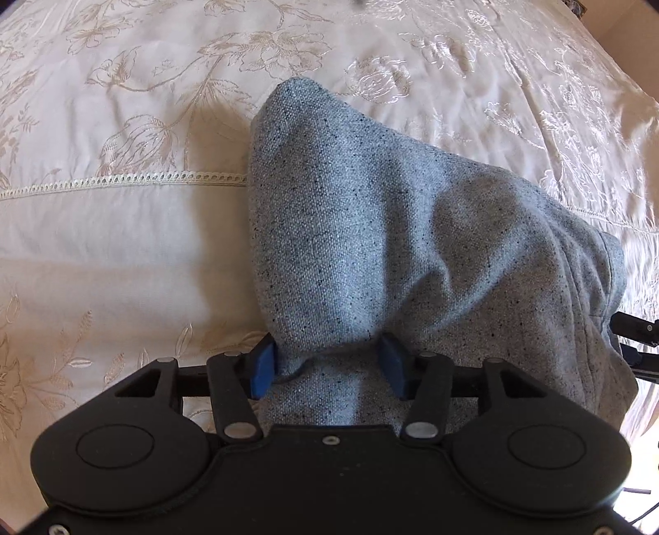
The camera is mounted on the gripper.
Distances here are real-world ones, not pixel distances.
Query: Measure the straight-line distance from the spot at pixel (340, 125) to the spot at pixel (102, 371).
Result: 16.3 cm.
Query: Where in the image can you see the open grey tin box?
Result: No open grey tin box in view.
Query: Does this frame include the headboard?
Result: Nope.
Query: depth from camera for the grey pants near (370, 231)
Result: 13.0 cm.
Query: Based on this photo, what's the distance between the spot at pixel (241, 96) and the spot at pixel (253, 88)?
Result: 1.1 cm.
